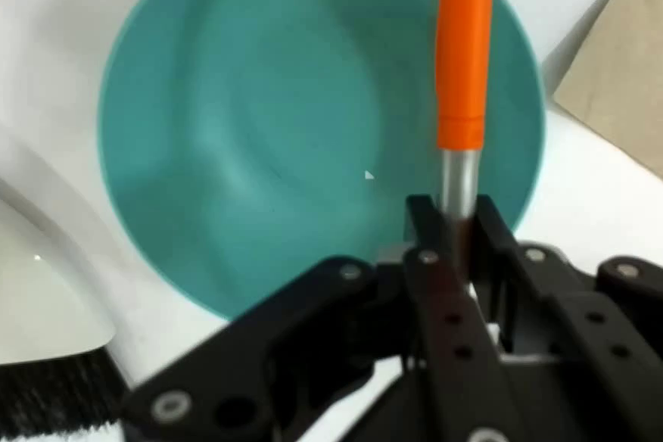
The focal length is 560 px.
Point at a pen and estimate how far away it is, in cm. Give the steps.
Location: (463, 41)
Edge pixels: (435, 81), (487, 83)
Apparent size = sqrt((487 - 435)^2 + (83 - 81)^2) = 52 px
True size: about 1.3 cm
Distance = focal length * true size / apparent size = 560 * 1.3 / 52 = 14.0 cm
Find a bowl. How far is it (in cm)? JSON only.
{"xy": [149, 125], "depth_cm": 22.6}
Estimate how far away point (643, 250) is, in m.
0.32
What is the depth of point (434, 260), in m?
0.13
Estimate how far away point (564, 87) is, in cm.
27.9
